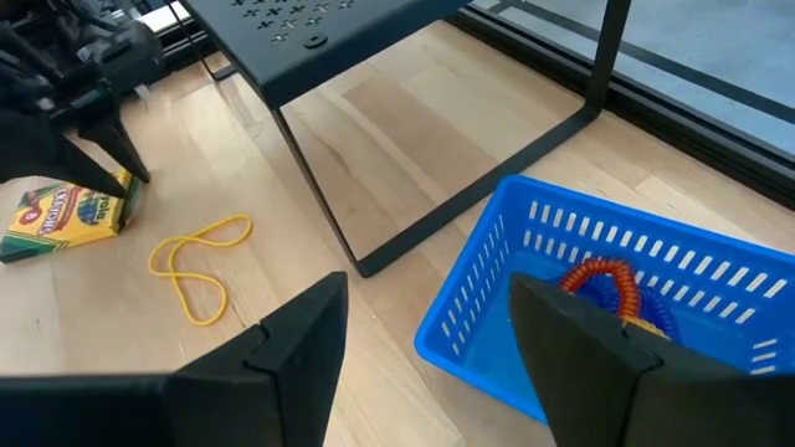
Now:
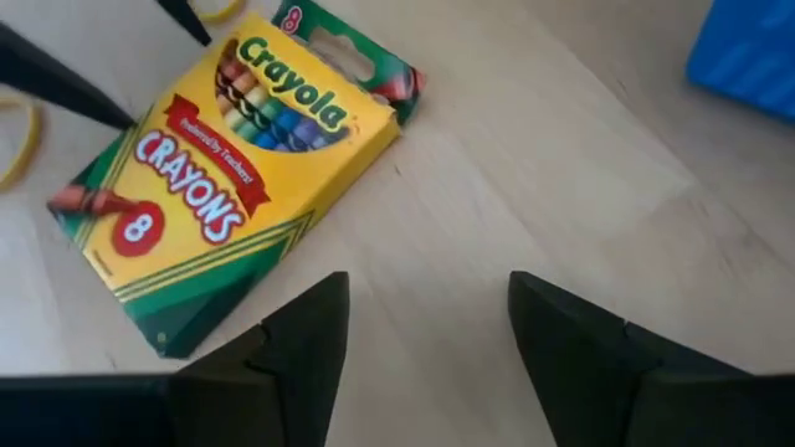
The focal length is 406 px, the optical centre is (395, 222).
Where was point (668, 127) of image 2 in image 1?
[447, 401]
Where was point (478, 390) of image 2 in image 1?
out of view
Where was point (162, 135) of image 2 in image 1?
hidden
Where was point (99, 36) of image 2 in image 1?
[137, 334]
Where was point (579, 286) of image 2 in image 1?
out of view
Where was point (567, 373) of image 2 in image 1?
on the gripper
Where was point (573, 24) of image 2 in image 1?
[403, 335]
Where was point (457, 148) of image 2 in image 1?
[338, 416]
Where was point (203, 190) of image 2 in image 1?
out of view
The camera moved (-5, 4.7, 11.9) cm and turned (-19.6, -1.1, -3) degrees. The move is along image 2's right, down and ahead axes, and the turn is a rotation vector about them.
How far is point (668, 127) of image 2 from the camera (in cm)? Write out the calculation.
In image 1: (447, 401)
Lens distortion: small
Without the rotation = (447, 401) rotated by (19.6, 1.1, 3) degrees = (445, 254)
Disparity in x = 445 - 668 = -223 px
Pixels from centre = 445 - 395 = 50 px
Depth = (focal length × move right - pixels from centre × move ahead) / disparity = (406 × (-5) - 50 × 11.9) / (-223) = (-2030 - 595) / (-223) = -2625 / (-223) = 11.8 cm
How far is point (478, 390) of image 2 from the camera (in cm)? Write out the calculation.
In image 1: out of view, so can't triangulate
Depth by eye ≈ 10.5 cm
